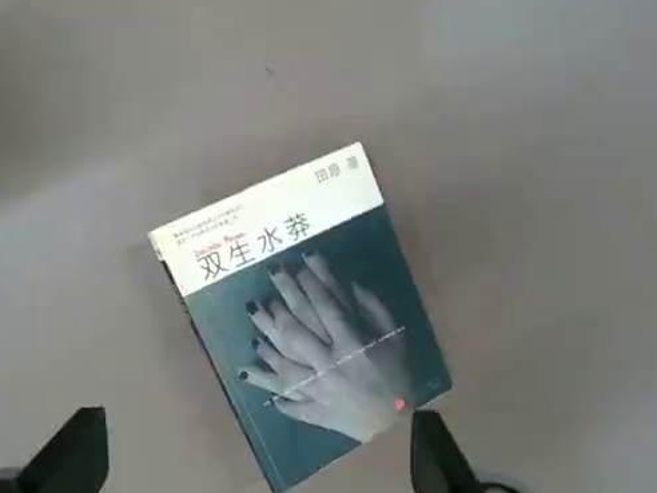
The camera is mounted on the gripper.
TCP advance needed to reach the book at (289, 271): 0.220 m.
